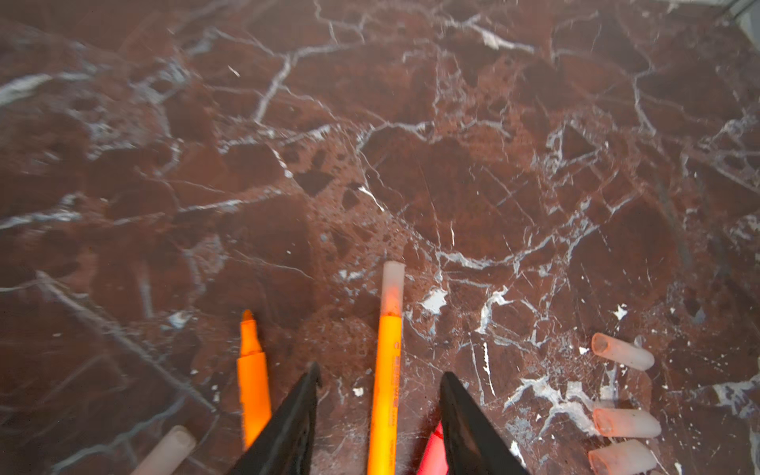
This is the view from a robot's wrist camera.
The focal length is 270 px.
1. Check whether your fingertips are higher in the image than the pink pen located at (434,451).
yes
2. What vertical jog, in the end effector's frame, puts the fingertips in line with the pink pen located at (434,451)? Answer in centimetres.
down 8.8cm
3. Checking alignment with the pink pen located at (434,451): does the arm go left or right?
right
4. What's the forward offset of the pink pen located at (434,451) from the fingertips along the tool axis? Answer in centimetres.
2.5cm
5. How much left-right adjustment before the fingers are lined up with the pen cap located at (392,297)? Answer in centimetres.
right 1.1cm
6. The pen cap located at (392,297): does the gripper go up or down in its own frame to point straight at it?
down
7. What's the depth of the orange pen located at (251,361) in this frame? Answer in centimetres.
15.9cm
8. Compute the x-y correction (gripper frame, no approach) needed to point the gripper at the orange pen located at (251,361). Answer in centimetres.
left 7.4cm, down 4.6cm
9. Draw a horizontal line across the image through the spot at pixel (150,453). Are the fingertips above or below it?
above
